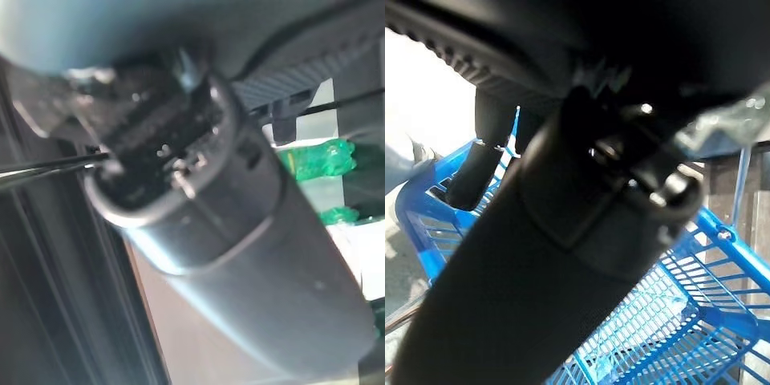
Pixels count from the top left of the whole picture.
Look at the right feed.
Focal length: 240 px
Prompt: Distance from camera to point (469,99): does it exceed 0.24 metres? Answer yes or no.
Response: Yes.

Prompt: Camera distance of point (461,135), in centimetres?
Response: ~49.4 centimetres.

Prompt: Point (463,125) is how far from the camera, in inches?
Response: ~19.6 inches.

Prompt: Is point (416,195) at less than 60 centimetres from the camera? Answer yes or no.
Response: Yes.

